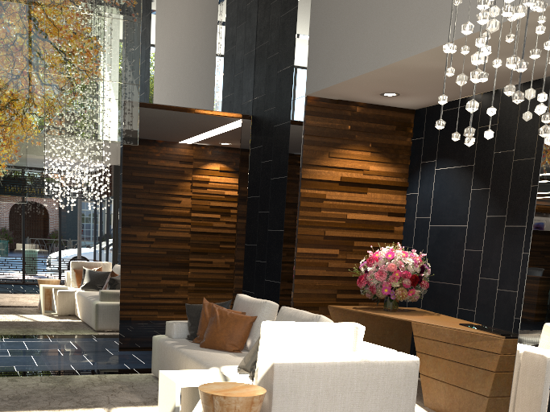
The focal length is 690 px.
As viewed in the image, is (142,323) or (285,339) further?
(142,323)

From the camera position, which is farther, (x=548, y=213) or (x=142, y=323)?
(x=142, y=323)

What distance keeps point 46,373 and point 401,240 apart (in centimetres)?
405

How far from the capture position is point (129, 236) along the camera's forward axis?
10929mm

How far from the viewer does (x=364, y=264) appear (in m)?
6.87

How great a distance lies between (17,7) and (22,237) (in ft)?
7.39

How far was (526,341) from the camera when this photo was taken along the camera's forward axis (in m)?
4.35

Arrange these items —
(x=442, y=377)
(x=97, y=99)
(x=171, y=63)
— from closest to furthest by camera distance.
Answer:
1. (x=442, y=377)
2. (x=97, y=99)
3. (x=171, y=63)

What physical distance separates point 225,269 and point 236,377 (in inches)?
274

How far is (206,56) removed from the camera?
8.43 metres

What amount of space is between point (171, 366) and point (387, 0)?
3.48m

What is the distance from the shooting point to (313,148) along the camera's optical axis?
24.4 feet

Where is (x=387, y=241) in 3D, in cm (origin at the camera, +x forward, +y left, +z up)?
(780, -123, -40)

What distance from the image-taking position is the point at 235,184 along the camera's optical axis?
11697 millimetres

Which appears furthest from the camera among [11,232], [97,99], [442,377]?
[11,232]

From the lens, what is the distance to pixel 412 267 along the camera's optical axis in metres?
6.87

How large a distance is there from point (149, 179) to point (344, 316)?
4.98 m

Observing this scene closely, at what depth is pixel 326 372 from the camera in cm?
412

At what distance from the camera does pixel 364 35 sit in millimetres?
6483

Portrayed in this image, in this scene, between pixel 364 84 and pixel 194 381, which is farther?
pixel 364 84

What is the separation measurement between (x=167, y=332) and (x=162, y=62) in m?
3.28

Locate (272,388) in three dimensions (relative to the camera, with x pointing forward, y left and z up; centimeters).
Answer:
(398, 1, -105)

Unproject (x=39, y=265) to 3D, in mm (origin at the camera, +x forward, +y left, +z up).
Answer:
(7554, 2583, -624)
